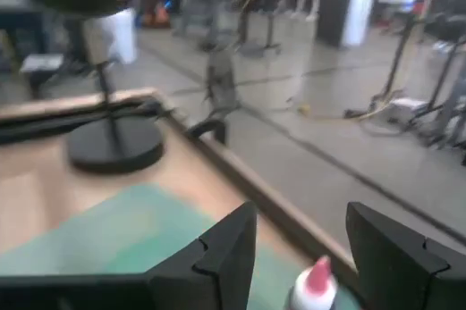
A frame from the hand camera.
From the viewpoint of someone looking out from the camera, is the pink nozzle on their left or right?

right

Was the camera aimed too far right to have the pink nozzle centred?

no

